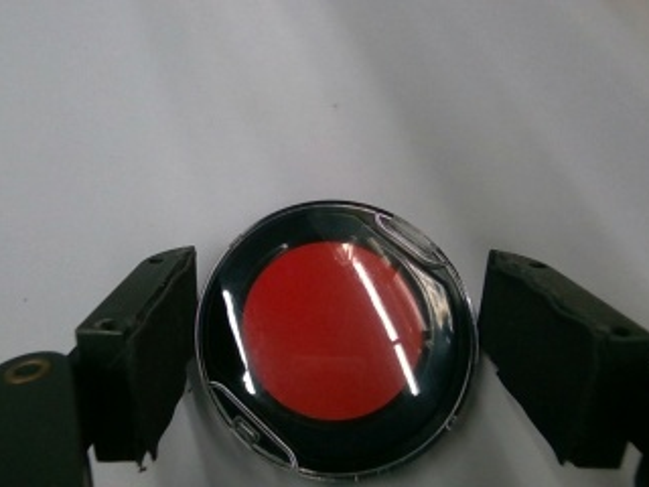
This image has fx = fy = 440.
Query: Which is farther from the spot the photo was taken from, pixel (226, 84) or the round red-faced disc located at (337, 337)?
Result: pixel (226, 84)
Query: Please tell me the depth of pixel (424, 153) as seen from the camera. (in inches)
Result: 5 in
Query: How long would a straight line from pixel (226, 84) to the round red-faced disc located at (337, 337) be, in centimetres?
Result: 8 cm
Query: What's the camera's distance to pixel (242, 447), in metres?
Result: 0.09 m
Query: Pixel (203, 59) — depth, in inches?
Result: 5 in
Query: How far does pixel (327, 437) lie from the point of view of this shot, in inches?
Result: 4 in
